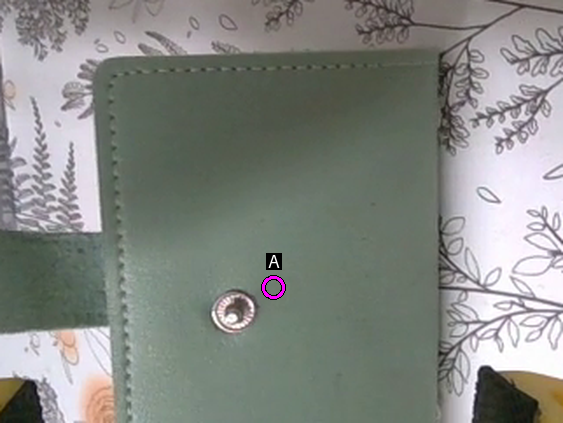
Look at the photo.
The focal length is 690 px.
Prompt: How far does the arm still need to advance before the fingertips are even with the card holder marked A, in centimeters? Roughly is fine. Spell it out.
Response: five centimetres

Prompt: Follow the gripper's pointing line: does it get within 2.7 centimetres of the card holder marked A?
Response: yes

